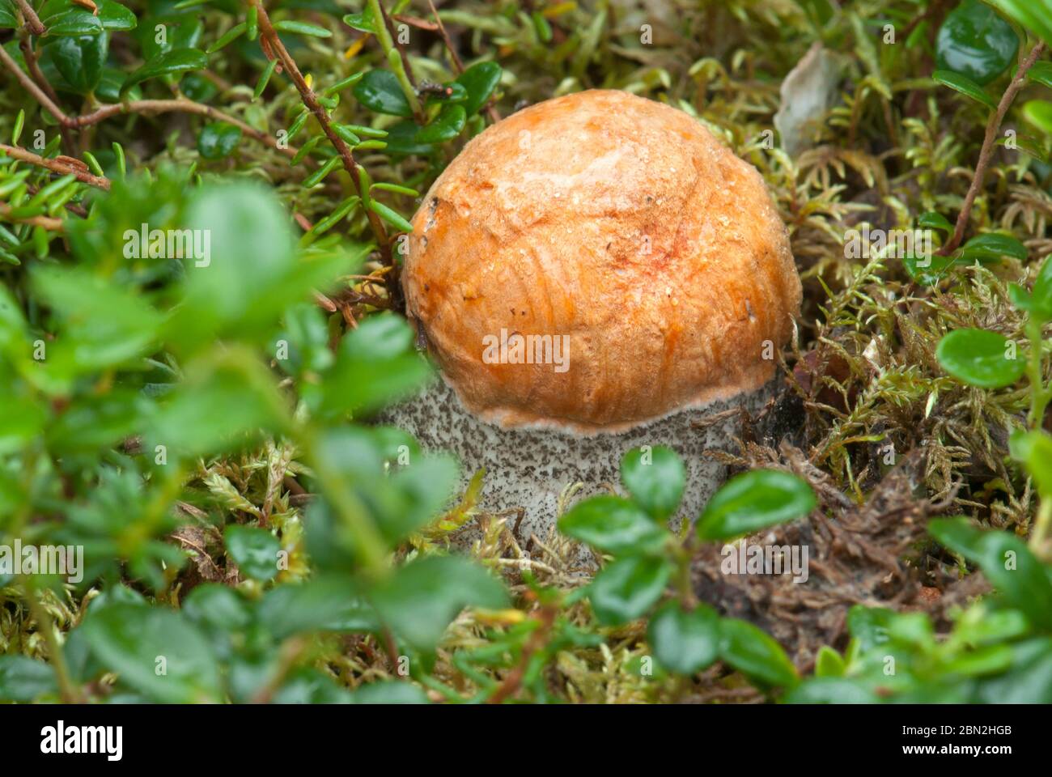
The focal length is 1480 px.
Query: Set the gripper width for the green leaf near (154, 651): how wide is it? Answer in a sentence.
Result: Measured across, the green leaf near (154, 651) comes to 0.4 in.
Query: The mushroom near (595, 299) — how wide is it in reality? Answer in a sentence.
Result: Width-wise, the mushroom near (595, 299) comes in at 2.4 in.
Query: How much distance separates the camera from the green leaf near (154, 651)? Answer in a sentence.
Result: In this image, the depth of the green leaf near (154, 651) is roughly 6.5 in.
